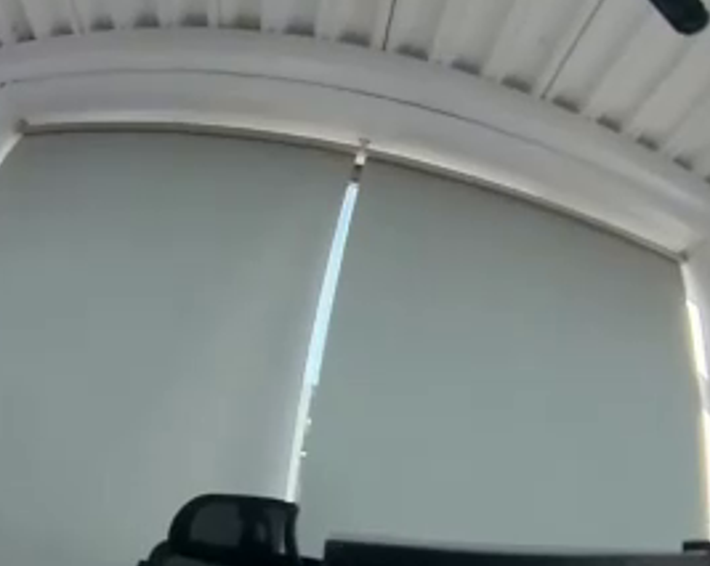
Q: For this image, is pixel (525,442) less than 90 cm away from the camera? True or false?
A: False
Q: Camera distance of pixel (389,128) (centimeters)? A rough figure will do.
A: From the lens, pixel (389,128) is about 173 cm away.
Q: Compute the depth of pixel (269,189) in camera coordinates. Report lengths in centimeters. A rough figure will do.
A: The range from the camera to pixel (269,189) is 168 cm.
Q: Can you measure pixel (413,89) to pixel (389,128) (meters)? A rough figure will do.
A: distance from pixel (413,89) to pixel (389,128) is roughly 0.19 m
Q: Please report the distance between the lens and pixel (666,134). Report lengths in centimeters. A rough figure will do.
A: Pixel (666,134) is at a depth of 165 cm.
